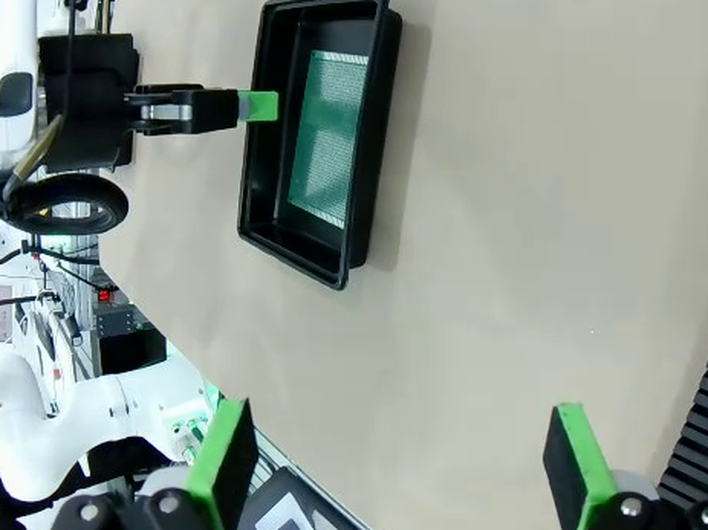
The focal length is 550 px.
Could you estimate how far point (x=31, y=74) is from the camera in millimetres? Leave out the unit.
246

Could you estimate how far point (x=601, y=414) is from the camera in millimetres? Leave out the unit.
246

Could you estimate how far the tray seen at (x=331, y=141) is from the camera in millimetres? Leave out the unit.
384

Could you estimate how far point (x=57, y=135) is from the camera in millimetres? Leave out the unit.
289

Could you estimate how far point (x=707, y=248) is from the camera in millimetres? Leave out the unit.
200

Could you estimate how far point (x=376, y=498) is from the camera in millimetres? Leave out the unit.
386

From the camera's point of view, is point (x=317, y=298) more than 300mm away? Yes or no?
Yes.

